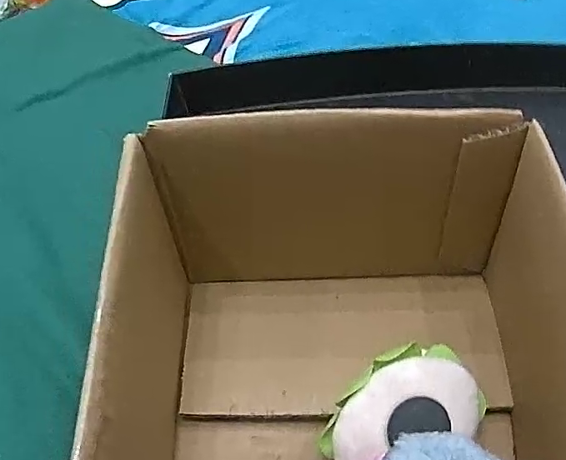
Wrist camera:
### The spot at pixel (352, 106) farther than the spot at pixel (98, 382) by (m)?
0.196 metres

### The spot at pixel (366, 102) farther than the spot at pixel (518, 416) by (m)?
0.131 metres

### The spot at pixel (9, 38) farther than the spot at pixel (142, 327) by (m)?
0.275 metres

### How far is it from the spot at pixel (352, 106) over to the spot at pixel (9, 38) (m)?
0.297 metres

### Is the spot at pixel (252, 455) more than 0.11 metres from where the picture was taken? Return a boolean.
true

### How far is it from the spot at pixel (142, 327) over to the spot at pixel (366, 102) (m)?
0.207 metres

